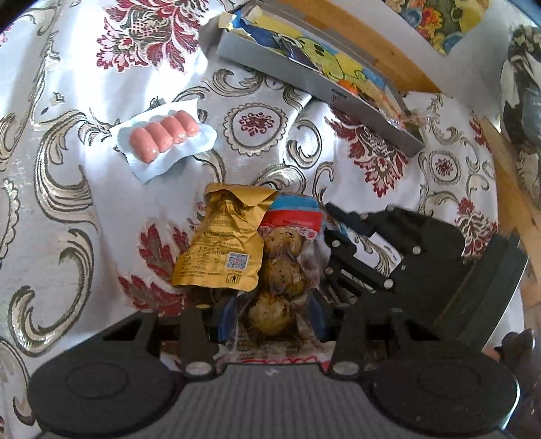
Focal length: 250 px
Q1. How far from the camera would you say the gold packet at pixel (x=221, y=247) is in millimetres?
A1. 174 millimeters

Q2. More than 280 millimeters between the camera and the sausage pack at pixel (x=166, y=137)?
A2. no

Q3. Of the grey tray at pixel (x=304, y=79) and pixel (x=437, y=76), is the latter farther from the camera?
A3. yes

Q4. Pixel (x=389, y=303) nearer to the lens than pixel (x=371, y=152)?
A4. yes

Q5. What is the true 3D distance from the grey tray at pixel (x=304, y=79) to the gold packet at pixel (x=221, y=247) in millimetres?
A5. 242 millimeters

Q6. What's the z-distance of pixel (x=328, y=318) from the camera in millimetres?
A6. 98 millimeters

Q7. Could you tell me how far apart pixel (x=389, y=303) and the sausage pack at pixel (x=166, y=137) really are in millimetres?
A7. 227 millimeters

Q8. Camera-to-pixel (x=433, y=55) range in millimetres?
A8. 455 millimeters

